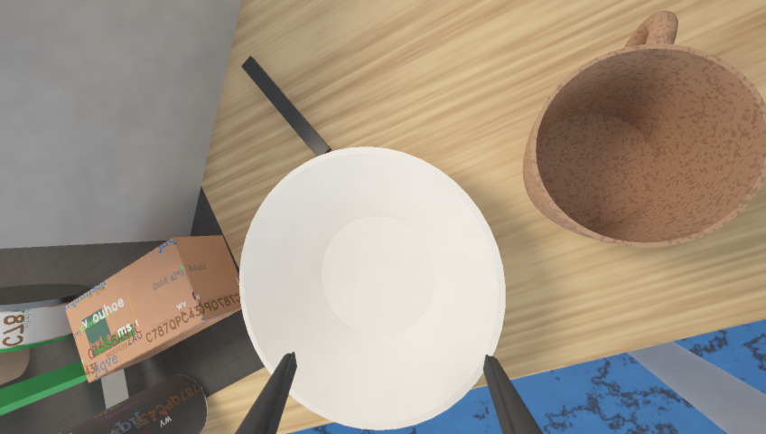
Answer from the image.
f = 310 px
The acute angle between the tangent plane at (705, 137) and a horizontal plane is 84 degrees.
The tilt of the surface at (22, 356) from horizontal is 83 degrees.
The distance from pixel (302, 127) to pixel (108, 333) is 20.7 centimeters.
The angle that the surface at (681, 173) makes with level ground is 82 degrees.
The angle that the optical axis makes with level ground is 75 degrees.
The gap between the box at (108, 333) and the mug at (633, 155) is 21.5 centimeters.
